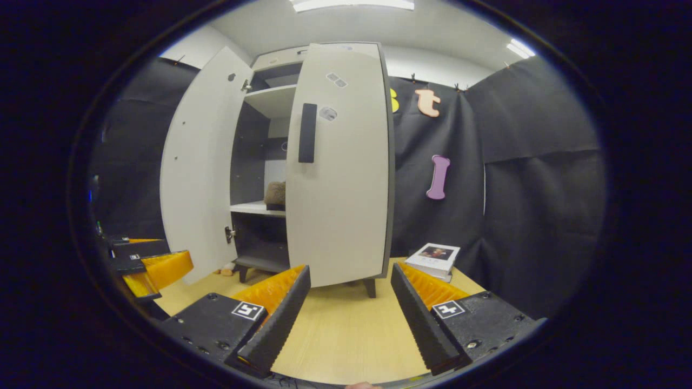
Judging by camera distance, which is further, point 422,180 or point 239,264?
point 422,180

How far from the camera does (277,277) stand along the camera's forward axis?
0.378ft

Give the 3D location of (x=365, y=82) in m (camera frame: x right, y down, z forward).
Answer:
(0.055, -0.382, 0.395)

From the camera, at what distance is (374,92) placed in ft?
1.335

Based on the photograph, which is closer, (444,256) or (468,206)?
(444,256)

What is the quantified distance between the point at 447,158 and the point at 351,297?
98.7cm

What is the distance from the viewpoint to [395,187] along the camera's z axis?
94.1cm

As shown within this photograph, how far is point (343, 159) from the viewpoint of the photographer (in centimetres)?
38.5

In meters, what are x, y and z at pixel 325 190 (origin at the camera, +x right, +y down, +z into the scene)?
(-0.046, -0.019, 0.373)

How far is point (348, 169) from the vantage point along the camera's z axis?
0.392 m

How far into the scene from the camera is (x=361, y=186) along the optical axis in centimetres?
40.8

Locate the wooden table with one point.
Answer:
[346, 334]

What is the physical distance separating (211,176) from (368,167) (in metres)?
0.430

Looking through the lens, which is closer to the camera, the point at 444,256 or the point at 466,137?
the point at 444,256

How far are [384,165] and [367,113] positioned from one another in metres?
0.165

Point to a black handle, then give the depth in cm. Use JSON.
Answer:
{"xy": [307, 133], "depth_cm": 32.9}

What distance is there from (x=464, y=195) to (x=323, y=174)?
3.138ft

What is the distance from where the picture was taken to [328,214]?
1.240ft

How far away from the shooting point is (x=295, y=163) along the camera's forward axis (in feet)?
1.124
